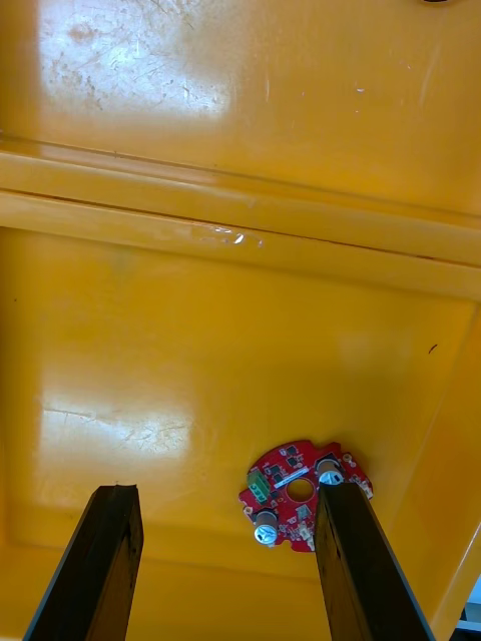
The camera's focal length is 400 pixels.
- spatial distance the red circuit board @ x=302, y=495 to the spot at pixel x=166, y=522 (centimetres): 10.9
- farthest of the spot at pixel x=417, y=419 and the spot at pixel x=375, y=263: spot at pixel x=417, y=419
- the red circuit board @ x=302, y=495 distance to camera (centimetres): 28.9
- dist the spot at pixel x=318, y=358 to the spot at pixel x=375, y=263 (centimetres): 10.0
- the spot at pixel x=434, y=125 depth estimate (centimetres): 21.1
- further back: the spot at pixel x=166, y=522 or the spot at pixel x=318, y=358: spot at pixel x=166, y=522
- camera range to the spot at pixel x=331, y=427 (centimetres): 27.5
